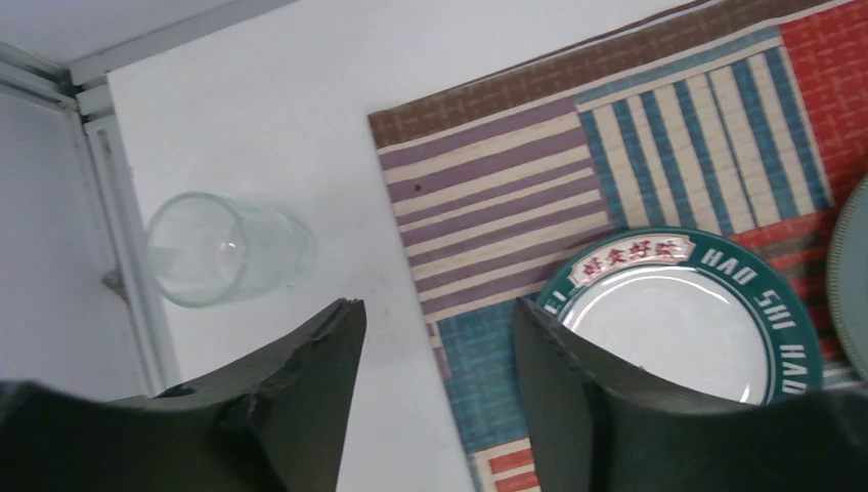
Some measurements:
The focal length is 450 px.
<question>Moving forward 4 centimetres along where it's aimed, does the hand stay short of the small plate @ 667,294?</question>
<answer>yes</answer>
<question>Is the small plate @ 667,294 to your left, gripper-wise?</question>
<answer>no</answer>
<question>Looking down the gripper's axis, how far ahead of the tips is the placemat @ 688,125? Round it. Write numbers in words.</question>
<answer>twenty centimetres</answer>
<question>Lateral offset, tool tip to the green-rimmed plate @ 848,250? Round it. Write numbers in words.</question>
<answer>right by twenty-eight centimetres</answer>
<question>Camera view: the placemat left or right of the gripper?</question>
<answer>right</answer>
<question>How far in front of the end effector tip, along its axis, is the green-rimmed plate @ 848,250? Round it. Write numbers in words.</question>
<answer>eleven centimetres</answer>
